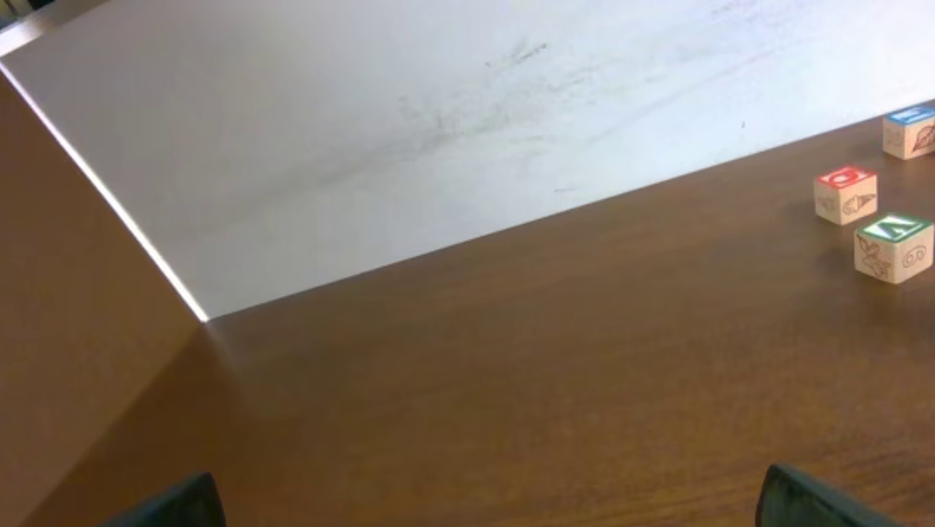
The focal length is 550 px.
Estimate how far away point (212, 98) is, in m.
0.59
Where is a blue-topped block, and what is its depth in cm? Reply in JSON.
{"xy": [913, 130], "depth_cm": 44.0}
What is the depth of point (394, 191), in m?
0.63
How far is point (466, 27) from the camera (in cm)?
52.9
